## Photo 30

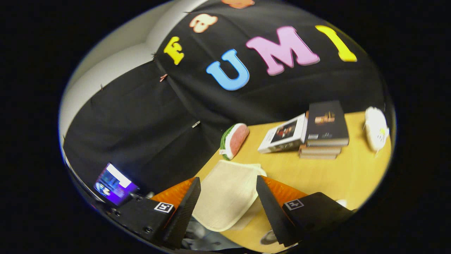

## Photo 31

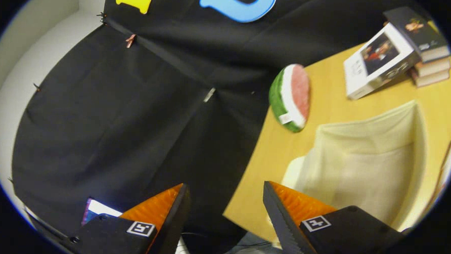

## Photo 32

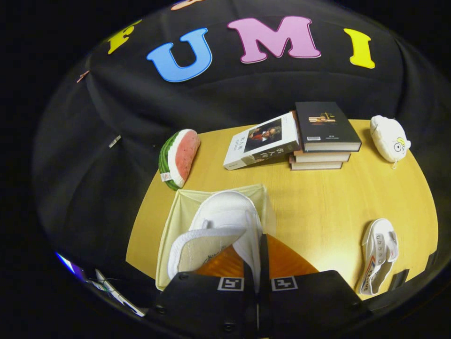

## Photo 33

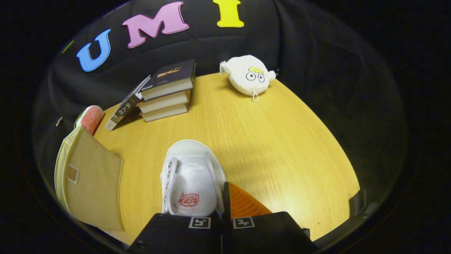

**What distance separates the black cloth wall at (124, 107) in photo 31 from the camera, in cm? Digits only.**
78.8

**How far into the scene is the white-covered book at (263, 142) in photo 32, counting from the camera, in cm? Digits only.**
45.6

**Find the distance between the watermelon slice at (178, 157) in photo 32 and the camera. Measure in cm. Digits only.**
56.0

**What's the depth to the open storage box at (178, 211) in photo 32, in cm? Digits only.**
31.0

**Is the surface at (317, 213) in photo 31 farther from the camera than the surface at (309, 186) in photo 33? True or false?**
False.

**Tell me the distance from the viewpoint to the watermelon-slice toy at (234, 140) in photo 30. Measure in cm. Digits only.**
70.3

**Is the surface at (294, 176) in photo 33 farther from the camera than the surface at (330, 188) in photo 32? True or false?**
False.

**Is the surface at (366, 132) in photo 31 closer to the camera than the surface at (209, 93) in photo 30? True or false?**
True.

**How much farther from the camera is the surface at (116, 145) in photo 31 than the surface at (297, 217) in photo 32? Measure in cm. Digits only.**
39.6

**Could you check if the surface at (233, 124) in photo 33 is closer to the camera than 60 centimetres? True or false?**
True.

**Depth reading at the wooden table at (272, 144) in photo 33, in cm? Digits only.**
27.6

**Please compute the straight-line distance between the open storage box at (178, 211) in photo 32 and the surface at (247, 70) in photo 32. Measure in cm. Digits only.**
67.3

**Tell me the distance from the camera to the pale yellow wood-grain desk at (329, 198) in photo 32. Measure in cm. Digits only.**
34.3

